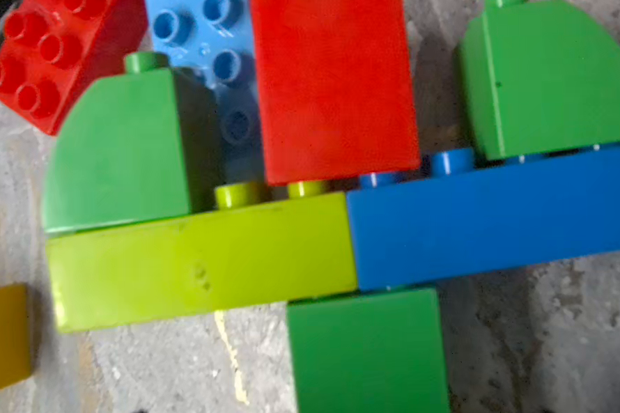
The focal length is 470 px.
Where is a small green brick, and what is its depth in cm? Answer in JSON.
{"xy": [370, 365], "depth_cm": 9.9}
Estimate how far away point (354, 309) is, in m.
0.10
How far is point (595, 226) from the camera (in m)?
0.10
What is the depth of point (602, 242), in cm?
9.6
